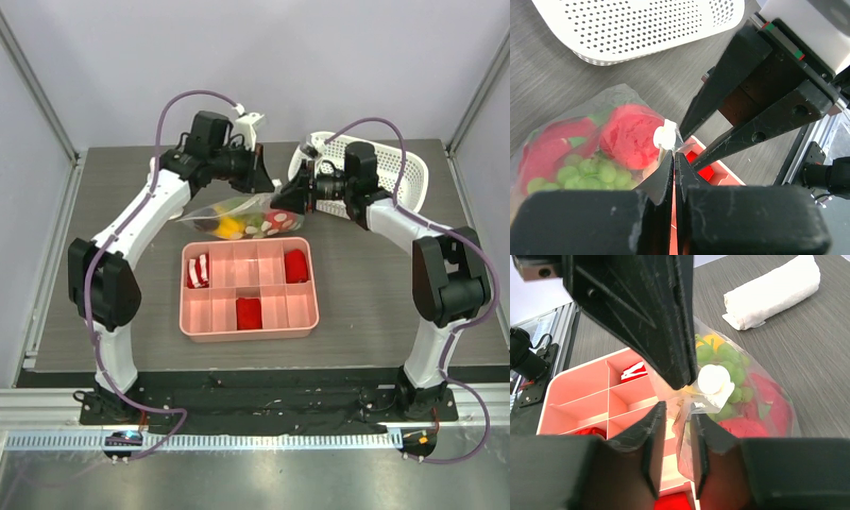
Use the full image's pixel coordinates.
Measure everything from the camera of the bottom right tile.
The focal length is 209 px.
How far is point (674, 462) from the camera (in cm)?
32.0
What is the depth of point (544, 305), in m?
0.724
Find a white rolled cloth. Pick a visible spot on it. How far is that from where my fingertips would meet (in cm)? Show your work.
Where the fingertips would meet: at (676, 407), depth ≈ 14.9 cm
White rolled cloth: at (773, 292), depth ≈ 39.0 cm
Forward = object depth − fingertip depth = 39.0 − 14.9 = 24.1 cm
Right of the fingertips ≈ 17.8 cm
Down from the fingertips ≈ -18.8 cm
Straight-line distance = √(forward² + right² + down²) = √(24.1² + 17.8² + (-18.8)²) = 35.4 cm
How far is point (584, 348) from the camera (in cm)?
56.1
